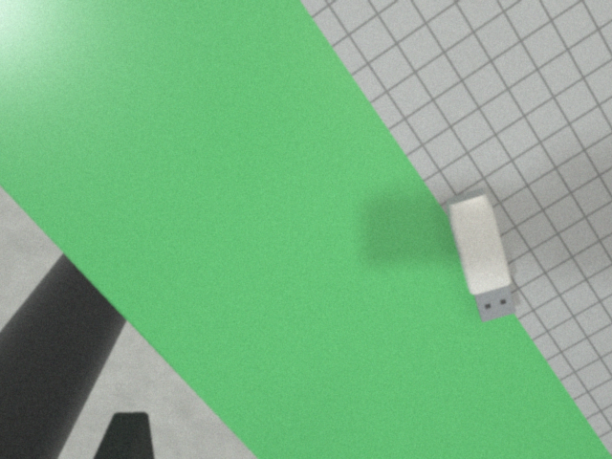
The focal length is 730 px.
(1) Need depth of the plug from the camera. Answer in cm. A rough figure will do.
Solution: 24
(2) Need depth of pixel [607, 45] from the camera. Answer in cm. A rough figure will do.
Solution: 22
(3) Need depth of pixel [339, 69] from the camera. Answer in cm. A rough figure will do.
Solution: 22
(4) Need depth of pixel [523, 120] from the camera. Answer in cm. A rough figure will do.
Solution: 23
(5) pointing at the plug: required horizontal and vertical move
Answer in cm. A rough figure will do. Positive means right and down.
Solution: [+4, +0]
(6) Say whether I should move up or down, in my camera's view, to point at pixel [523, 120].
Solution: up
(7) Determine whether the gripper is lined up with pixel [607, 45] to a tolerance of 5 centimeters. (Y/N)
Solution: N
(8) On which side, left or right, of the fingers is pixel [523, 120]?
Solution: right
